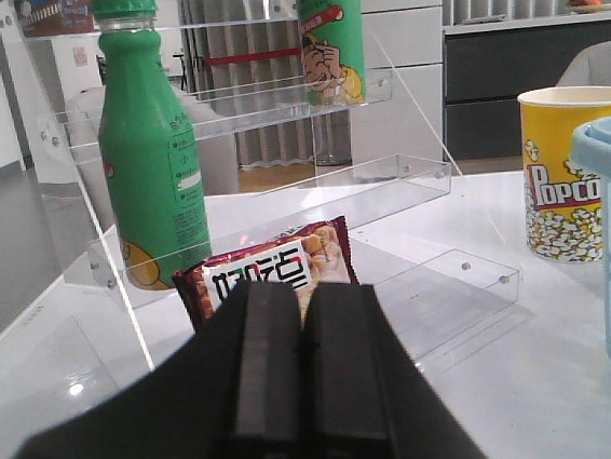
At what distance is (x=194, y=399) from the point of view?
0.246 ft

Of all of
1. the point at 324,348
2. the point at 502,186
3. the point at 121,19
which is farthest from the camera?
the point at 502,186

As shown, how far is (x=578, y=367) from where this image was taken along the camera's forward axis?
1.396 ft

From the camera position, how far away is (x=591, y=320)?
1.591 feet

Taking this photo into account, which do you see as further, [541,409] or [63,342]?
[63,342]

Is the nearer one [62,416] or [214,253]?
[214,253]

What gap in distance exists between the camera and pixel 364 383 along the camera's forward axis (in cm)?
8.2

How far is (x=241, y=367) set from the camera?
3.37 inches

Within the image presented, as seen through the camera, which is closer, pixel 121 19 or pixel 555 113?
pixel 121 19

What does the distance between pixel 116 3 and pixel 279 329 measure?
299mm

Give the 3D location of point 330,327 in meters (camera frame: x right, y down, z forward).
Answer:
(0.005, 0.018, 0.097)

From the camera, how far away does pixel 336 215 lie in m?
0.472

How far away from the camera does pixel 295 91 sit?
0.503 metres

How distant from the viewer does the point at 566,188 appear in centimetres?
55.3

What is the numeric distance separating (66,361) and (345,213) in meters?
0.293

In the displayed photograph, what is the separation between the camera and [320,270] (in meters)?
0.402

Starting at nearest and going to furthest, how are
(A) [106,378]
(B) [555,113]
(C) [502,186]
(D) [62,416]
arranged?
1. (D) [62,416]
2. (A) [106,378]
3. (B) [555,113]
4. (C) [502,186]

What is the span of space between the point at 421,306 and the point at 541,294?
120mm

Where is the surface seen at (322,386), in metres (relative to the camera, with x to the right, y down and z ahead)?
(0.002, 0.023, 0.080)

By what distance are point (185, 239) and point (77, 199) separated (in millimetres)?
95

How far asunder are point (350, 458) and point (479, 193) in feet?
2.661

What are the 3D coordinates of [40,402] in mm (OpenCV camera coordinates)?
(-218, 141, 448)

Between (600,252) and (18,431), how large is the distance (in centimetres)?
57.8
